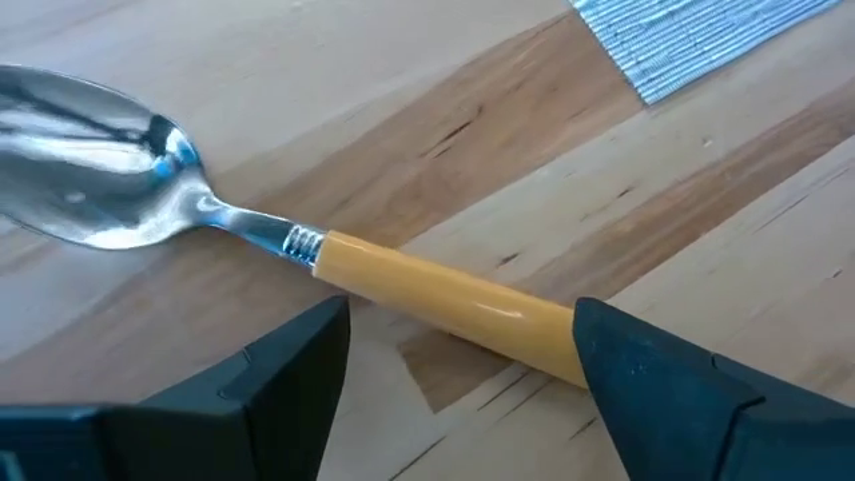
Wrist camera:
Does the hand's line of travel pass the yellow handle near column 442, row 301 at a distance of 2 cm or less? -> yep
